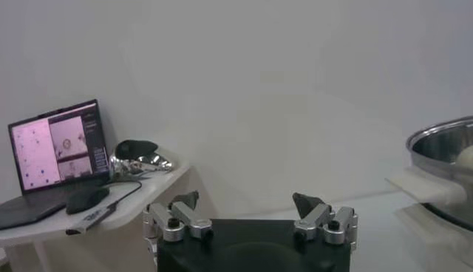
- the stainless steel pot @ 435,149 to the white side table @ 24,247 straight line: 1238 mm
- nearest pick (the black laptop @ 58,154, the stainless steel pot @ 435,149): the stainless steel pot
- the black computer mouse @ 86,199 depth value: 511 mm
